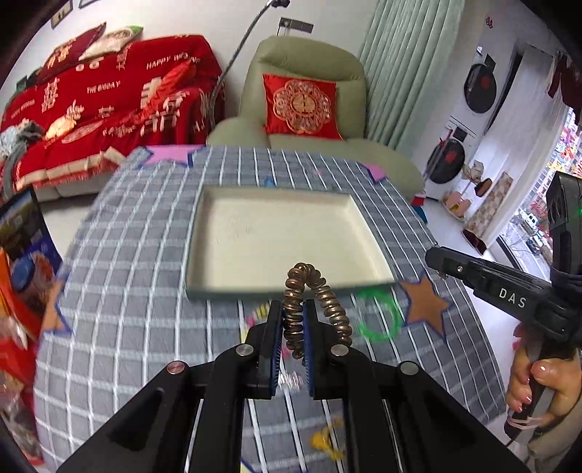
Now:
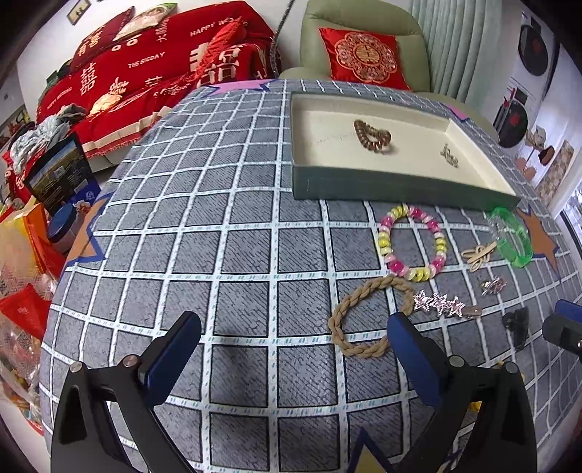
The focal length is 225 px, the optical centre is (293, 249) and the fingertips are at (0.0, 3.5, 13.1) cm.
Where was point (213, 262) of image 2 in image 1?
[143, 348]
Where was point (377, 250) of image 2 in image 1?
[241, 342]
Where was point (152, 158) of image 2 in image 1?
[95, 245]
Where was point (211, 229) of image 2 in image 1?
[139, 323]
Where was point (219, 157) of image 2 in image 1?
[143, 254]
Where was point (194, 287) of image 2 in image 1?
[133, 364]
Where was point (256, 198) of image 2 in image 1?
[166, 299]
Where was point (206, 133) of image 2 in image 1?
[135, 222]
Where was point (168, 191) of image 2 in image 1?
[109, 283]
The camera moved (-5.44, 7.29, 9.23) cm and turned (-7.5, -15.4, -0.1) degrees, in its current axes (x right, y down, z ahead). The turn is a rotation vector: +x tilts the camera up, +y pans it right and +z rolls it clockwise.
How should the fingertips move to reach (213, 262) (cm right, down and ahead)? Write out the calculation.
Match in image 1: (143, 348)
Lens distortion: too large to triangulate
Depth by eye ≈ 15.2 cm
Right of the camera ≈ -5.7 cm
Down from the camera ≈ 1.0 cm
Offset = (right, down, depth) − fingertips = (-5.7, 1.0, 15.2) − (0.0, 3.5, 13.1) = (-5.7, -2.5, 2.1) cm
Between the fingers? no
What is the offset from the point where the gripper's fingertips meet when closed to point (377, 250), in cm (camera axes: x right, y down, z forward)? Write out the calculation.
Match in image 1: (241, 342)
Lens distortion: too large to triangulate
Depth by eye ≈ 15.9 cm
Right of the camera ≈ 6.2 cm
Down from the camera ≈ 0.1 cm
Offset = (right, down, depth) − fingertips = (6.2, 0.1, 15.9) − (0.0, 3.5, 13.1) = (6.2, -3.4, 2.8) cm
Between the fingers? no
